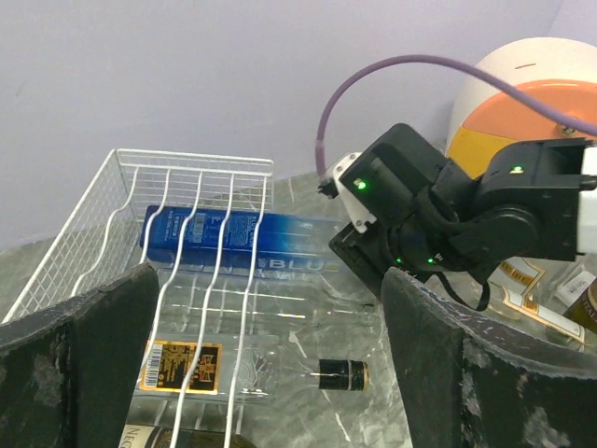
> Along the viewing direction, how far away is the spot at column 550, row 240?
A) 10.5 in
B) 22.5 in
A)
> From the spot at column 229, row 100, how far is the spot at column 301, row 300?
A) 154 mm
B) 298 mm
B)
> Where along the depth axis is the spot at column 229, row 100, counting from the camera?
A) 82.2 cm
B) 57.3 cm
B)
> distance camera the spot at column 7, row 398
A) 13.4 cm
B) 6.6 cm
B)
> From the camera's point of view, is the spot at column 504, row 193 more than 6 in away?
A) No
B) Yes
B)
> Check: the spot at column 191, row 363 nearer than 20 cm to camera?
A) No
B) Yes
A)
